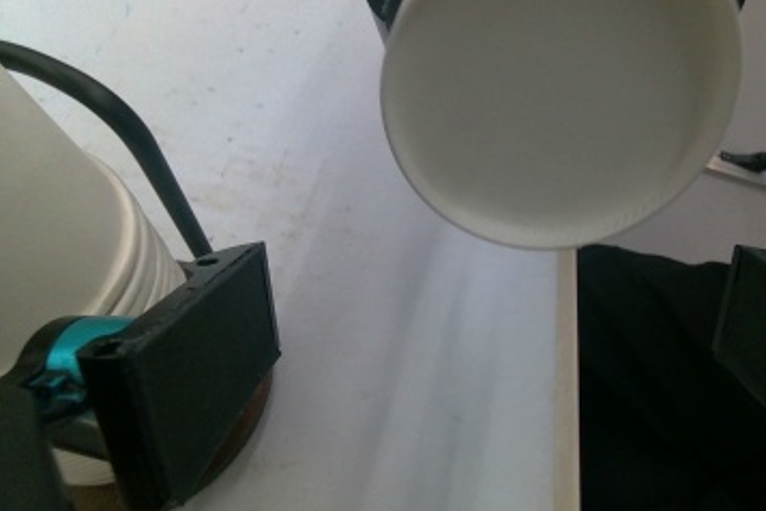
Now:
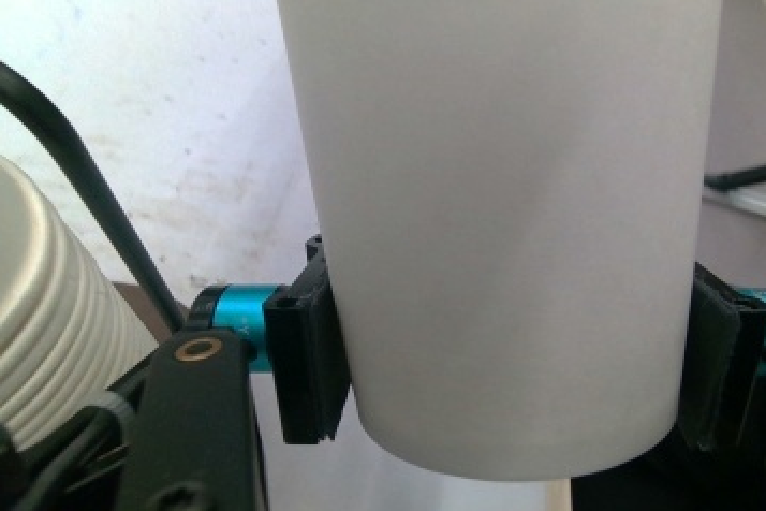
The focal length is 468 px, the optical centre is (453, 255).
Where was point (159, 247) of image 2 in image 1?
[208, 229]
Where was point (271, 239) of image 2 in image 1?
[307, 221]
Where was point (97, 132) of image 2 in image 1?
[150, 122]
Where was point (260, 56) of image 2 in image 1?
[294, 47]
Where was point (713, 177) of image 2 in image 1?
[746, 156]
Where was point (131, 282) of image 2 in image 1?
[185, 260]
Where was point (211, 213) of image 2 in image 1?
[252, 197]
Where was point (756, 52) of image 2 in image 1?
out of view
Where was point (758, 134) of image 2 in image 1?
out of view
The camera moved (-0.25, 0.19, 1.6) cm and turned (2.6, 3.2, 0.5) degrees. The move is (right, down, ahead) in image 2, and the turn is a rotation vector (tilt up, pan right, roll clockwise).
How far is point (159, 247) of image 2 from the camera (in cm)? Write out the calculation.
Match in image 1: (208, 229)
Lens distortion: small
With the camera's turn undone = (208, 229) rotated by (-2.6, -3.2, -0.5) degrees = (174, 252)
Parallax in x = 174 - 159 = 15 px
Pixels from centre = 174 - 453 = -279 px
Depth = (focal length * move right - pixels from centre * move ahead) / parallax = (468 * (-0.25) - (-279) * 1.6) / 15 = (-117 - (-446.4)) / 15 = 329.4 / 15 = 22.0 cm
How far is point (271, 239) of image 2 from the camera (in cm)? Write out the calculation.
Match in image 1: (307, 221)
Lens distortion: small
With the camera's turn undone = (307, 221) rotated by (-2.6, -3.2, -0.5) degrees = (278, 243)
Parallax in x = 278 - 271 = 7 px, too small to triangulate
Estimated depth ≈ 22.9 cm
